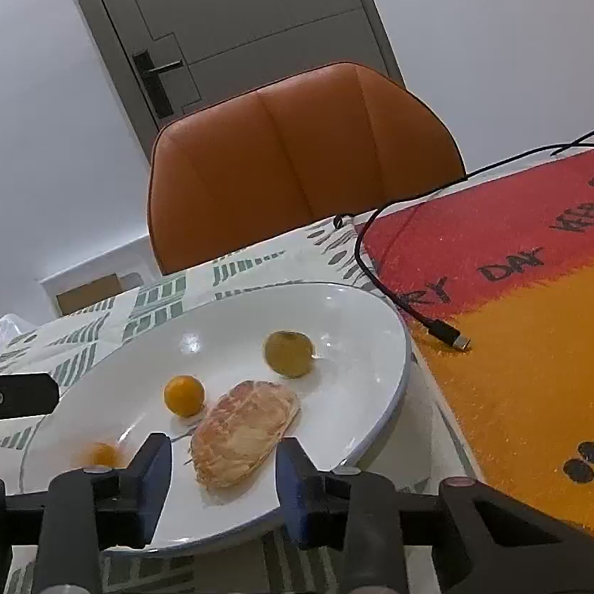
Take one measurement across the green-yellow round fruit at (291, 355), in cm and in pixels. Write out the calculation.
Actual size ≈ 2.8 cm
Edges: (263, 355), (314, 355)
Size in the image = 314 − 263 = 51 px
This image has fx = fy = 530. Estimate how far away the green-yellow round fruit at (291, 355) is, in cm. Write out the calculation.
Depth = focal length × actual size ÷ size in the image = 530 × 2.8 ÷ 51 = 29.1 cm
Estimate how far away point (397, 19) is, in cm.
132.4
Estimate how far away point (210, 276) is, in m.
0.51
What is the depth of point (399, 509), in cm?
8.6
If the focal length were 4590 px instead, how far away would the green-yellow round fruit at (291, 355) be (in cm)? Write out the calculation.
Depth = focal length × actual size ÷ size in the image = 4590 × 2.8 ÷ 51 = 252.0 cm
